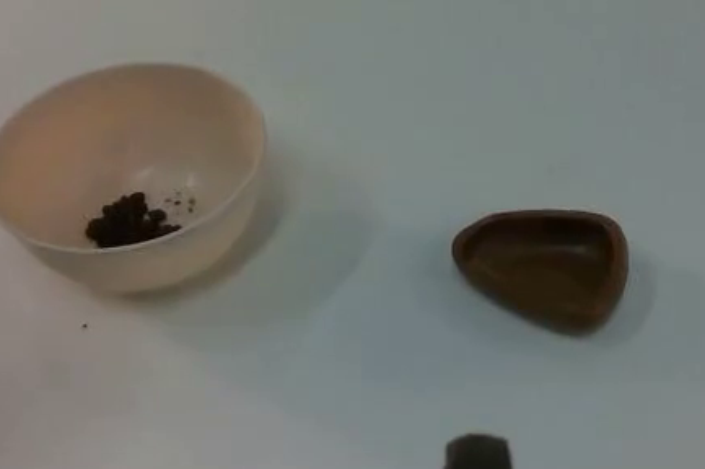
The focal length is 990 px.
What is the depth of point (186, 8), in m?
0.726
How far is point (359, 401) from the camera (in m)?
0.494
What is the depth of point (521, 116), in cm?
64.1
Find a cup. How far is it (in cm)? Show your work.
Location: (546, 264)
Endpoints: (459, 272), (627, 272)
Size in the image = 627 - 459 = 168 px
Real size ~ 8.8 cm
Distance = focal length * real size / size in the image = 990 * 8.8 / 168 = 51.9 cm
